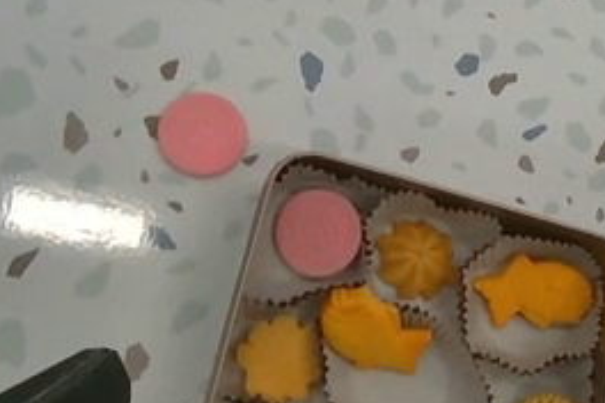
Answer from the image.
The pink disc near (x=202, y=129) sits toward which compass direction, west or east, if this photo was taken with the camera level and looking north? west
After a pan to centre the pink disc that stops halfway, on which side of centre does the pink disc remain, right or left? left
